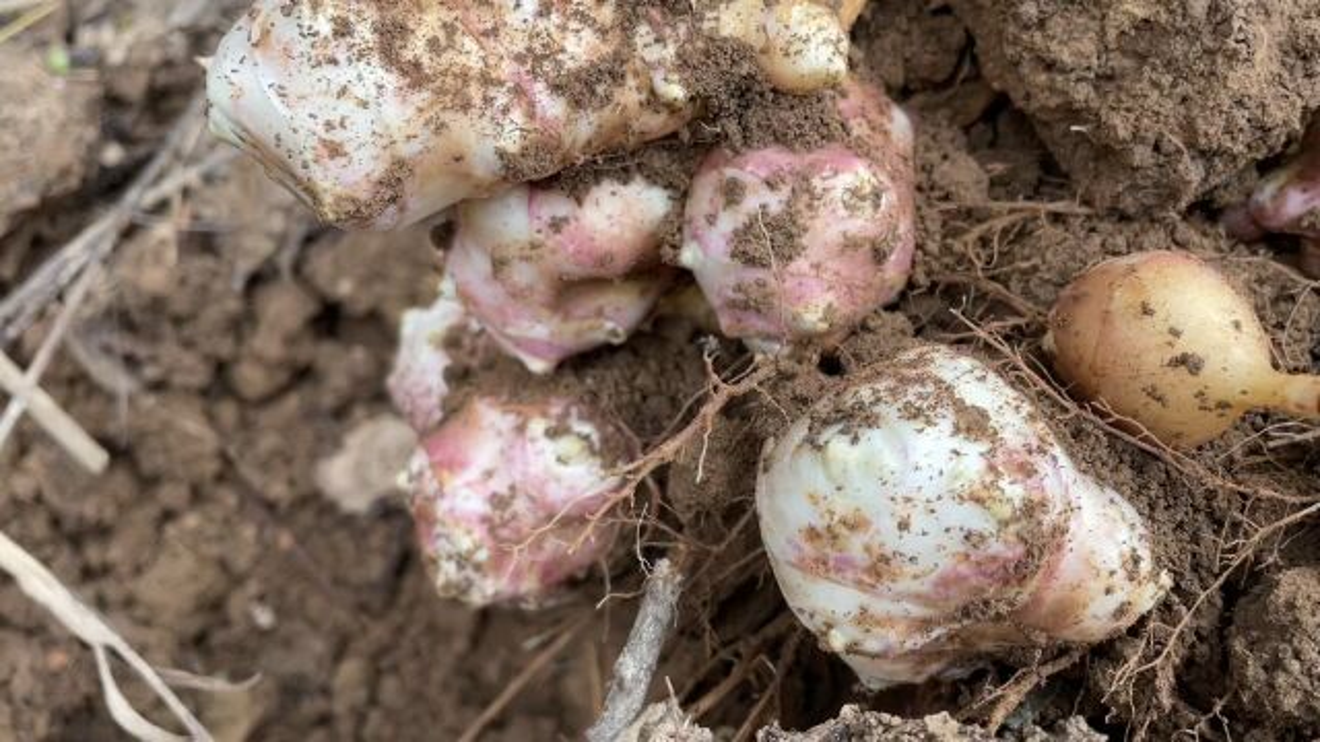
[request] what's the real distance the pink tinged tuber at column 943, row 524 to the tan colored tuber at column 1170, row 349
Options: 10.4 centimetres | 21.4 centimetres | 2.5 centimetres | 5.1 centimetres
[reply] 5.1 centimetres
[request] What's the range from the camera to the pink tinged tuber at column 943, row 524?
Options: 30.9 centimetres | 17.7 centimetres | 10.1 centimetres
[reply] 30.9 centimetres
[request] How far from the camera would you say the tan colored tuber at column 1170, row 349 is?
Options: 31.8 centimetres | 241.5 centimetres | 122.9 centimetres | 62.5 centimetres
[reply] 31.8 centimetres
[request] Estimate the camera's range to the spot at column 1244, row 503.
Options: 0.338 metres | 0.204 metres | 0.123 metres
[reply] 0.338 metres
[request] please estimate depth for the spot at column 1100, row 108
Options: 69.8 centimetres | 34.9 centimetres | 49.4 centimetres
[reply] 34.9 centimetres
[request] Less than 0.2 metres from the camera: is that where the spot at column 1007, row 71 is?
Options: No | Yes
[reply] No
